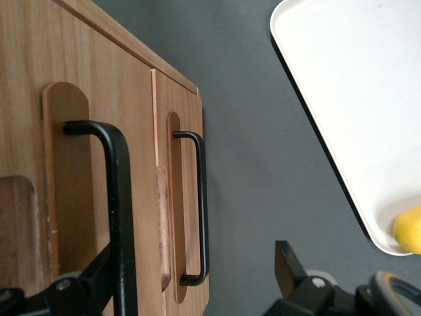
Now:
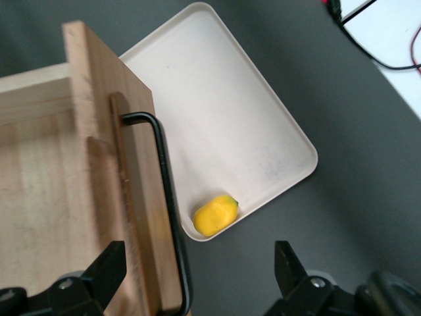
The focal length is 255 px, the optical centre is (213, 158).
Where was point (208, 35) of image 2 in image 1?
out of view
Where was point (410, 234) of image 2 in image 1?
out of view
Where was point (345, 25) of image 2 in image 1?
out of view
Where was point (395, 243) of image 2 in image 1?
out of view
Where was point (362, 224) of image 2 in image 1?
out of view
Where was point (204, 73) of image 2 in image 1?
out of view
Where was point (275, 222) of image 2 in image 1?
out of view
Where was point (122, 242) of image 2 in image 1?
on the gripper
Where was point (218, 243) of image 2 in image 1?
[409, 259]
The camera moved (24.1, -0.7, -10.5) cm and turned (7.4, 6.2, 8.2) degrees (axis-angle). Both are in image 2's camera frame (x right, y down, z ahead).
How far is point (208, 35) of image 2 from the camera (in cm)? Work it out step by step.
Same point in image 1: out of view, so can't triangulate
Estimated depth ≈ 47.3 cm
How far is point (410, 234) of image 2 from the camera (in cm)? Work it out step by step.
Same point in image 1: out of view, so can't triangulate
Estimated depth ≈ 41.1 cm
